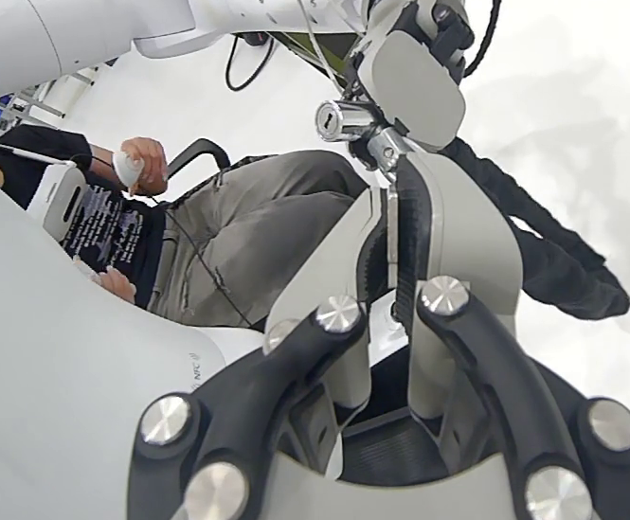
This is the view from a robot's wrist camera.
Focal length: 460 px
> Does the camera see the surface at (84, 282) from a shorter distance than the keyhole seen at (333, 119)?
no
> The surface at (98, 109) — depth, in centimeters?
around 410.7 cm
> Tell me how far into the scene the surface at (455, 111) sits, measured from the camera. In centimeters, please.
around 21.9 cm
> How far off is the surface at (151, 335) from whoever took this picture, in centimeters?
around 43.4 cm
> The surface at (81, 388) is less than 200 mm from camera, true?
no
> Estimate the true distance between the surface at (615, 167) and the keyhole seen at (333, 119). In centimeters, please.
around 34.4 cm
